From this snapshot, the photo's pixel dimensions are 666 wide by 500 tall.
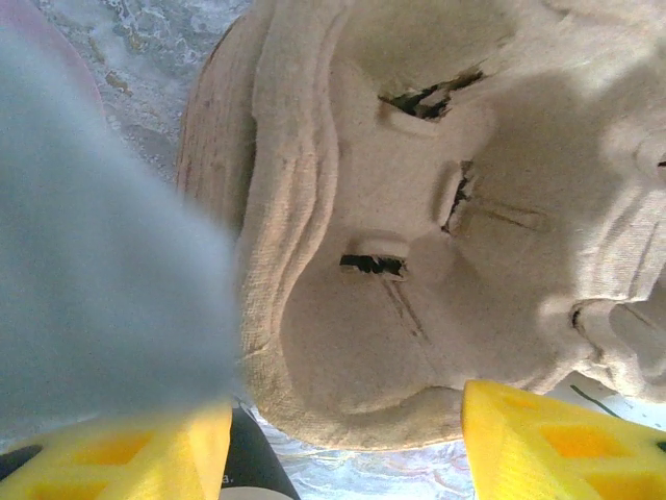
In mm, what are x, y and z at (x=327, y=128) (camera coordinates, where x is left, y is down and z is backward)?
(2, -19, -65)

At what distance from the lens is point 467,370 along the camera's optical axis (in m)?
0.101

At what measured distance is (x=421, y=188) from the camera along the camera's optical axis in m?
0.126

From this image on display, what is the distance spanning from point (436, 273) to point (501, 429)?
0.204 ft

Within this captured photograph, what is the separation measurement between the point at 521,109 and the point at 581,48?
0.96 inches

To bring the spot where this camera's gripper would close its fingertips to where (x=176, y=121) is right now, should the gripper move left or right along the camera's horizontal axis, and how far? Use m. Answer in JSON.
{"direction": "left", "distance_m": 0.077}

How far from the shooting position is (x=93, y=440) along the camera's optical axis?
68 mm

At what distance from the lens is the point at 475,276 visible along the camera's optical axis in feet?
0.413

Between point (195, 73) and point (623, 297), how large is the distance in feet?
0.625

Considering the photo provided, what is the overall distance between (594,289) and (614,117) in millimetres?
44

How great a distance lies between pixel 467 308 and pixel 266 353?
0.236 feet

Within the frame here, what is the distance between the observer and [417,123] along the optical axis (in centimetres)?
11.5

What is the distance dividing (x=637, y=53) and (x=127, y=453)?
133mm

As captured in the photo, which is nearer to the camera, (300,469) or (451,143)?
(451,143)

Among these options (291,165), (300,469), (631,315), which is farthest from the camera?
(300,469)

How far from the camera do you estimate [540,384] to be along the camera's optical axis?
10.9 cm

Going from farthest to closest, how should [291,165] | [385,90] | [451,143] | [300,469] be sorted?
[300,469] > [451,143] > [385,90] > [291,165]

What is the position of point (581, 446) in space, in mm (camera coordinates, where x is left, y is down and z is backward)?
(-42, 34, -70)

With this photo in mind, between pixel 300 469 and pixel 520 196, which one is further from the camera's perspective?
pixel 300 469

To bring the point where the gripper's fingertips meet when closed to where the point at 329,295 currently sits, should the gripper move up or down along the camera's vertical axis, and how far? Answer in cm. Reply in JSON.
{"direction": "up", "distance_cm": 2.3}

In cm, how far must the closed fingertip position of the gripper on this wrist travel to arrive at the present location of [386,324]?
2.3

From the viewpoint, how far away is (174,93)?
7.39 inches

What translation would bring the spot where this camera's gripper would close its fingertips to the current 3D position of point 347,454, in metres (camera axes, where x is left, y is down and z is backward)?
(-0.005, 0.100, -0.176)

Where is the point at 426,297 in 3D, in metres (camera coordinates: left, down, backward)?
(-0.026, 0.014, -0.120)

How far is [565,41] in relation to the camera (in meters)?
0.088

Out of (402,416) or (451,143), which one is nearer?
(402,416)

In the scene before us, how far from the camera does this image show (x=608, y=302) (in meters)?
0.127
